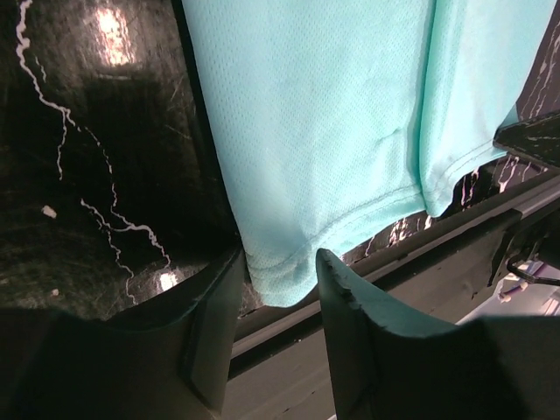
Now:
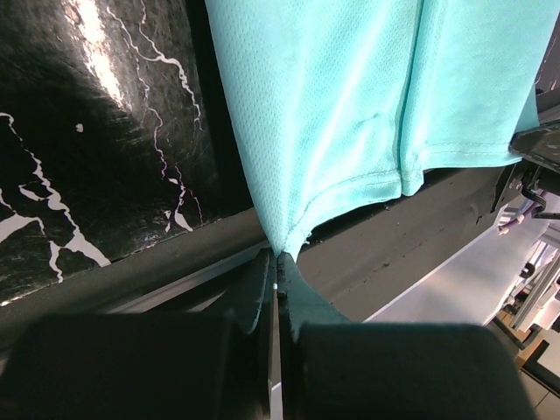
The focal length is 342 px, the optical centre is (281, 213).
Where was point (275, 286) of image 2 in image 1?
on the gripper
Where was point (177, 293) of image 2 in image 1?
hidden
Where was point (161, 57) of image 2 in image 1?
[129, 229]
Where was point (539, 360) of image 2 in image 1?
out of view
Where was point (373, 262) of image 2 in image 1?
hidden
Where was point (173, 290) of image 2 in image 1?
hidden
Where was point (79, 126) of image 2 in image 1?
[52, 294]
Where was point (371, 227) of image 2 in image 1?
hidden
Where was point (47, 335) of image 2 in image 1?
on the gripper
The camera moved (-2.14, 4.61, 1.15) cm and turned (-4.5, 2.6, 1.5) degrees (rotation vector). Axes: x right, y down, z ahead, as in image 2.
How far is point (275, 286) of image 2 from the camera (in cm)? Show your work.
Match in image 1: it moves with the camera, so can't triangulate
Estimated depth ≈ 10.3 cm
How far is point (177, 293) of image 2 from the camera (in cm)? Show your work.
Match in image 1: hidden, so can't triangulate
Estimated depth ≈ 15.7 cm
